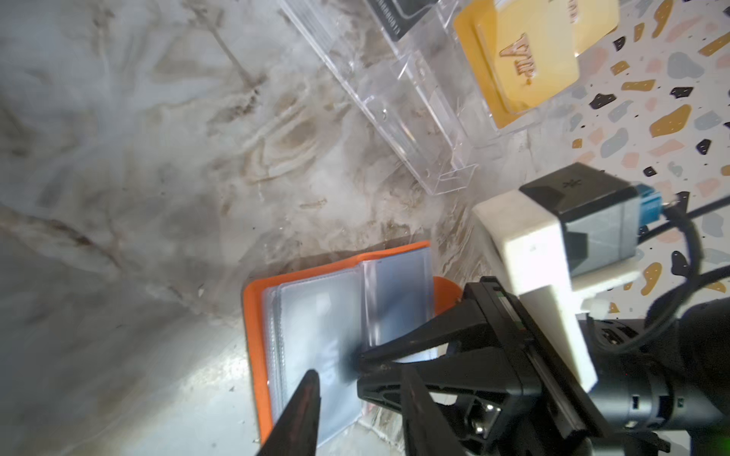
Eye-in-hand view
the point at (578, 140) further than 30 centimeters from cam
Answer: yes
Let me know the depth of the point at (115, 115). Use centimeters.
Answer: approx. 9.5 centimeters
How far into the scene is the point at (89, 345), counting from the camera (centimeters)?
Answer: approx. 9.2 centimeters
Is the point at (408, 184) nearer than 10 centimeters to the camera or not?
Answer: no
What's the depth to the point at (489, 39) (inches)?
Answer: approx. 6.3 inches
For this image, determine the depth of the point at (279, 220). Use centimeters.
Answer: approx. 13.7 centimeters
